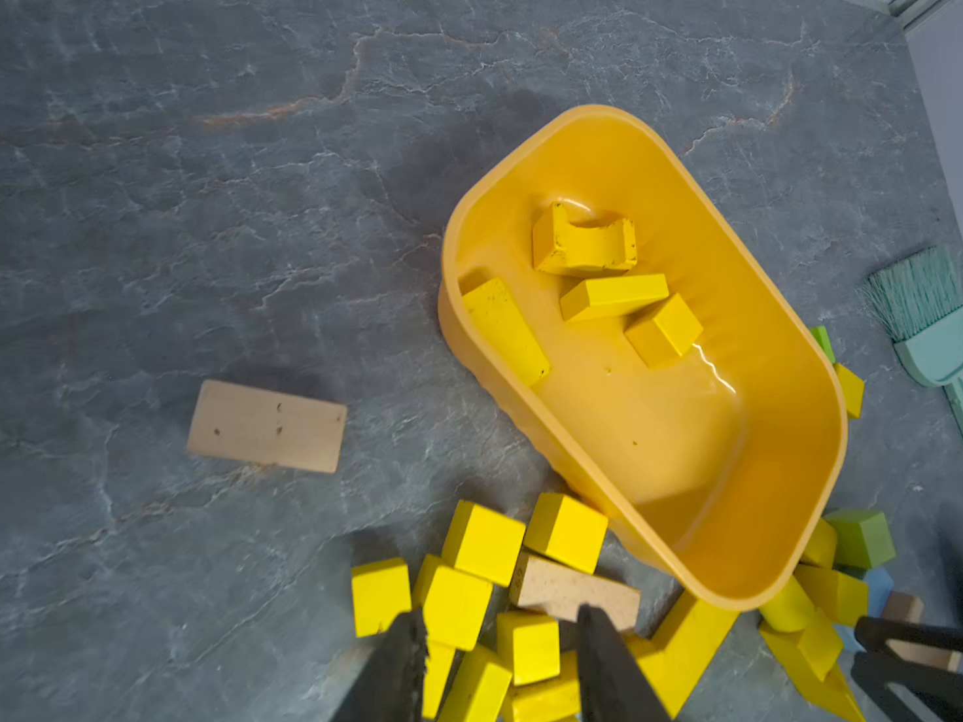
Operator: If someone wants the gripper to back off from the red-cross yellow block at [379, 581], which way, left or right, should they move it in the camera's view?
Robot: Right
Operator: Starting above the red-cross yellow block at [379, 581], does the gripper need to move right in the image to reach the yellow building block at [566, 527]?
Robot: Yes
